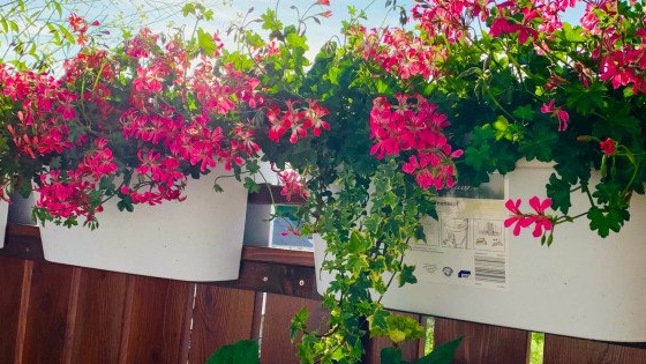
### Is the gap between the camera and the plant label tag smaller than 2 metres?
Yep.

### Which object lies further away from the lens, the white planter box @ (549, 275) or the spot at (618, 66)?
white planter box @ (549, 275)

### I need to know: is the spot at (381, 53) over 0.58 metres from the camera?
Yep.

